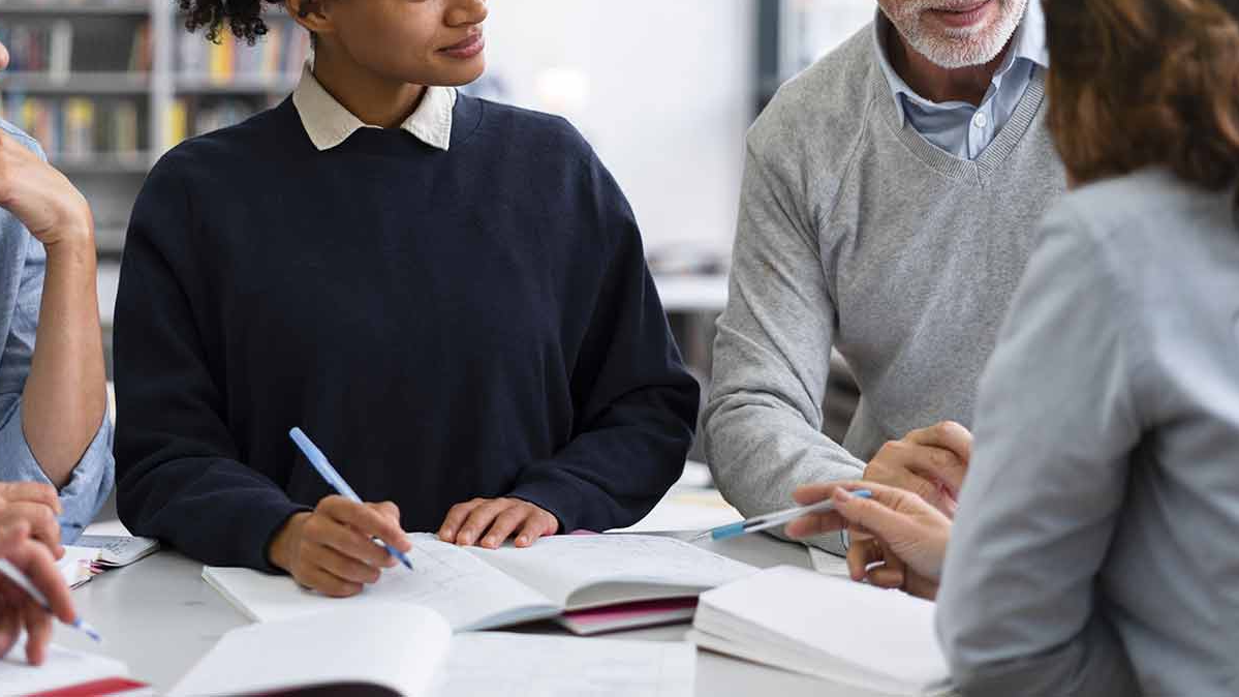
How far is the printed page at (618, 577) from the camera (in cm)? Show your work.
Edge pixels: (508, 575), (742, 563)
Physical size ≈ 20.1 cm
Size in pixels = √((742 − 508)² + (575 − 563)²) = 234 px
Focal length ≈ 1570 px
Depth = focal length × physical size / size in pixels = 1570 × 20.1 / 234 = 134.9 cm
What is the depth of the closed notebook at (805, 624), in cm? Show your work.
Edge pixels: (696, 606), (946, 663)
Physical size ≈ 19.8 cm
Size in pixels = √((946 − 696)² + (663 − 606)²) = 256 px
Depth = focal length × physical size / size in pixels = 1570 × 19.8 / 256 = 121.4 cm
